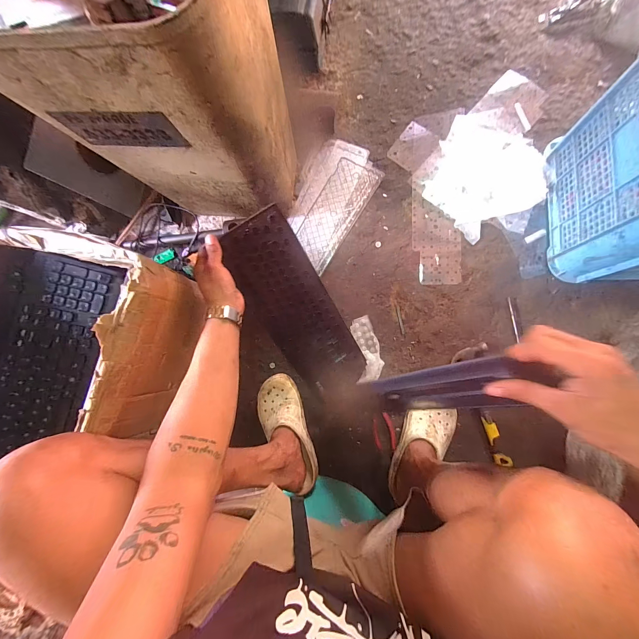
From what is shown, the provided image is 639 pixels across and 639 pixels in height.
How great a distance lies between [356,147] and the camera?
2.405 feet

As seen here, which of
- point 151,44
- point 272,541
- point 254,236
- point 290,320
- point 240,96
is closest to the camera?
point 151,44

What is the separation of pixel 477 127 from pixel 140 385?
0.914 m

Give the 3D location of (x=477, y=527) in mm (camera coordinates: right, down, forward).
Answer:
(132, 173, 238)

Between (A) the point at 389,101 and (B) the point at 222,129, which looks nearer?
(B) the point at 222,129

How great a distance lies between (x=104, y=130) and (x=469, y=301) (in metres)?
0.769

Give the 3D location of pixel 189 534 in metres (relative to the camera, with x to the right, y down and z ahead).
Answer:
(-0.119, 0.197, 0.262)

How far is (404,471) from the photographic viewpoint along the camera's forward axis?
22.98 inches

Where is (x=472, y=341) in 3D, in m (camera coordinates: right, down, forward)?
(0.363, 0.053, 0.678)

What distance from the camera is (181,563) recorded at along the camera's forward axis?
24.1 cm

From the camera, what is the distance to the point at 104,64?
0.301 m

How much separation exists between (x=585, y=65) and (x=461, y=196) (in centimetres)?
41.1

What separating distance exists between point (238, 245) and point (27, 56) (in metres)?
0.301

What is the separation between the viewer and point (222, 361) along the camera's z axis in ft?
1.321

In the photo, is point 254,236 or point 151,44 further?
point 254,236

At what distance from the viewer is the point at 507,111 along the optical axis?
695mm

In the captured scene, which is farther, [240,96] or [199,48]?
[240,96]

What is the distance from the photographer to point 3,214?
69.5 cm

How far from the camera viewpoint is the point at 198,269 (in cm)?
47.0

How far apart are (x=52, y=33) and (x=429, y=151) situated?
0.707m

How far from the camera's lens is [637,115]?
44.4 cm

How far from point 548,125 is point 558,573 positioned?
0.893 meters

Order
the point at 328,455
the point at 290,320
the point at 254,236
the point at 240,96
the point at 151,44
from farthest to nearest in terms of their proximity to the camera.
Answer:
the point at 328,455
the point at 290,320
the point at 254,236
the point at 240,96
the point at 151,44
